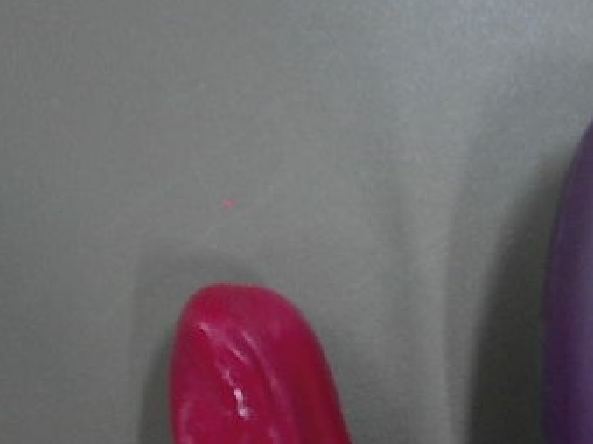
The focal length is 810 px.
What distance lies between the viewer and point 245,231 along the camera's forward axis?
6.58 inches

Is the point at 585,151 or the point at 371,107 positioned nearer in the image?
the point at 585,151

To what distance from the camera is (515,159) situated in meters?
0.175

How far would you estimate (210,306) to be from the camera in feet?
0.484

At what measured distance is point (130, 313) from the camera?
163 mm

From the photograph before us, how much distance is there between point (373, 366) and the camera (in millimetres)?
166

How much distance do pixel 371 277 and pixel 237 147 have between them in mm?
39

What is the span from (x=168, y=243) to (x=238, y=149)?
0.95 inches

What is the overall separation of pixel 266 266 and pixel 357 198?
0.079 ft

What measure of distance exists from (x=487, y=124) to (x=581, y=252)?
43 millimetres

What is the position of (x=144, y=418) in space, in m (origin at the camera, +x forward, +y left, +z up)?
(0.160, 0.030, -0.039)

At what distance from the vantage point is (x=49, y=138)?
0.166 metres

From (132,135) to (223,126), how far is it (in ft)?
0.060

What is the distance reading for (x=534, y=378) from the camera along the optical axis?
0.169m

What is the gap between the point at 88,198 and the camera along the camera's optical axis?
0.165 m

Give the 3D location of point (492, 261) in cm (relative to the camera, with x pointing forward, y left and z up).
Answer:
(17.2, -4.2, -0.8)

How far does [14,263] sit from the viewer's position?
16.2 cm

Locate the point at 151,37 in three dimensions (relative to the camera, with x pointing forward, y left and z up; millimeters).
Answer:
(171, 30, 38)

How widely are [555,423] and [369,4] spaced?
0.095m
